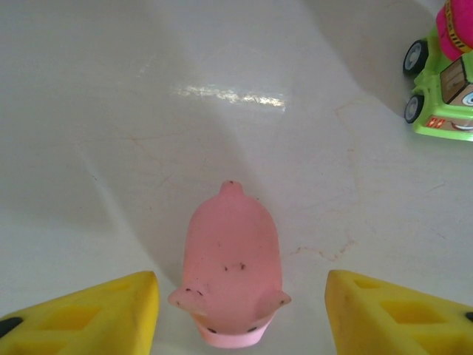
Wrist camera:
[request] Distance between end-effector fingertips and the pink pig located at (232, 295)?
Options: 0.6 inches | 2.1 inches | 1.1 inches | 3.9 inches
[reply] 0.6 inches
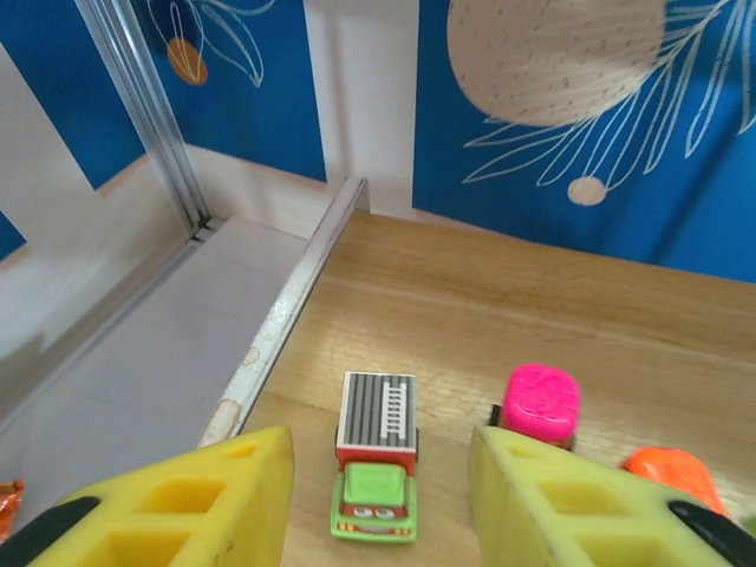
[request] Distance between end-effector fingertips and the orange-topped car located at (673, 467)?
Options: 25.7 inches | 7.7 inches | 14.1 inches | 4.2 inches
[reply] 4.2 inches
